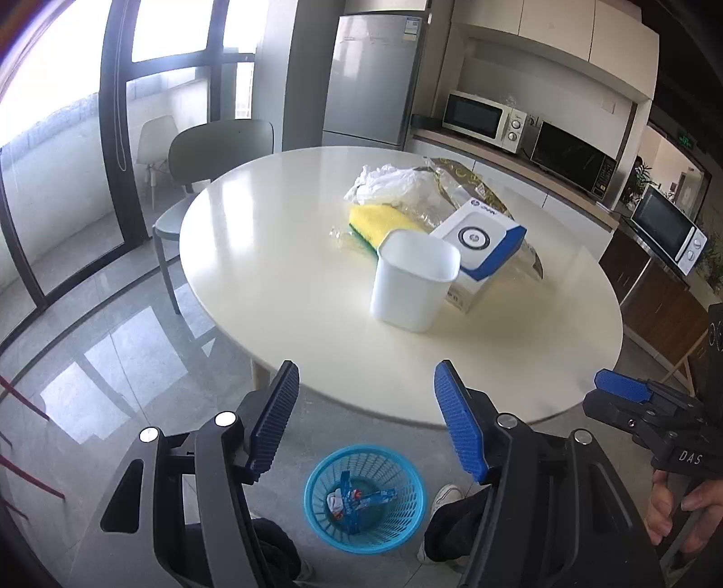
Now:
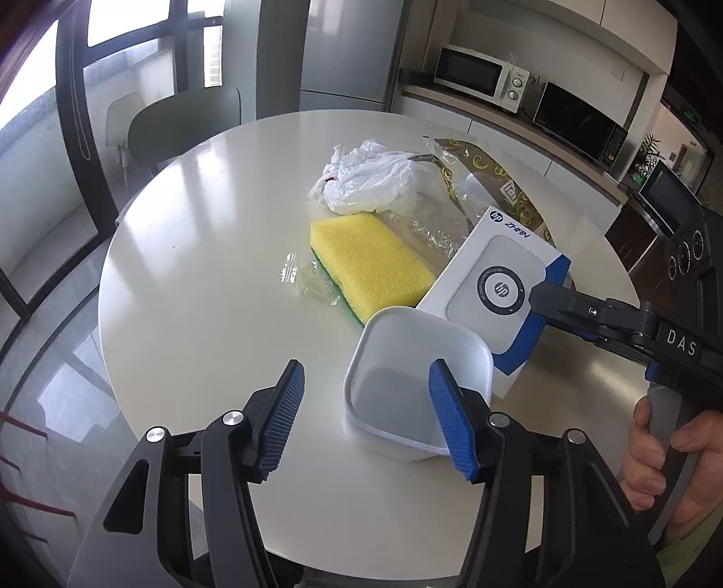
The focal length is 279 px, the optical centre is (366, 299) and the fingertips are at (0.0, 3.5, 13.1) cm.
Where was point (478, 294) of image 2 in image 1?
[458, 239]
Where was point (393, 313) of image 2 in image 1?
[401, 230]
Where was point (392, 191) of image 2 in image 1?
[403, 187]
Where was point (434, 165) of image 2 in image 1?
[430, 174]
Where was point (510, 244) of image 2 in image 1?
[482, 217]
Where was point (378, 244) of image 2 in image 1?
[395, 219]
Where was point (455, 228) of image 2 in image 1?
[446, 213]
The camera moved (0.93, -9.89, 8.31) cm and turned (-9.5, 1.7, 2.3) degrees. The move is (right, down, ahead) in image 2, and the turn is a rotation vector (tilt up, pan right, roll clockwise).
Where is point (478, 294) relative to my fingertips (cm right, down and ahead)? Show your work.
In image 1: (458, 239)
Lens distortion: small
Corrected for the turn = (458, 239) rotated by (9.5, -1.7, -2.3) degrees = (450, 185)
Parallax in y = 185 − 294 = -109 px
Pixels from centre = 185 − 299 = -114 px
Depth = (focal length × move down − pixels from centre × move ahead) ÷ parallax = (279 × (-9.89) − (-114) × 8.31) ÷ (-109) = (-2759.31 − (-947.34)) ÷ (-109) = -1811.97 ÷ (-109) = 16.6 cm
Right of the camera ≈ 7.1 cm
Down from the camera ≈ -0.3 cm
From the fingertips = (right, down, depth) − fingertips = (7.1, -0.3, 16.6) − (0.0, 3.5, 13.1) = (7.1, -3.8, 3.5) cm
If I closed now, would that point be between the fingertips? no
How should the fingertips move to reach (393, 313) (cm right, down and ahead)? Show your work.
In image 1: (401, 230)
Lens distortion: small
Corrected for the turn = (401, 230) rotated by (9.5, -1.7, -2.3) degrees = (390, 177)
Parallax in y = 177 − 313 = -136 px
Pixels from centre = 177 − 299 = -122 px
Depth = (focal length × move down − pixels from centre × move ahead) ÷ parallax = (279 × (-9.89) − (-122) × 8.31) ÷ (-136) = (-2759.31 − (-1013.82)) ÷ (-136) = -1745.49 ÷ (-136) = 12.8 cm
Right of the camera = (x − centre x) × depth ÷ focal length = (393 − 366) × 12.8 ÷ 279 = 1.2 cm
Down from the camera = (y − centre y) × depth ÷ focal length = (313 − 299) × 12.8 ÷ 279 = 0.6 cm
From the fingertips = (right, down, depth) − fingertips = (1.2, 0.6, 12.8) − (0.0, 3.5, 13.1) = (1.2, -2.9, -0.3) cm
If I closed now, would that point be between the fingertips? no
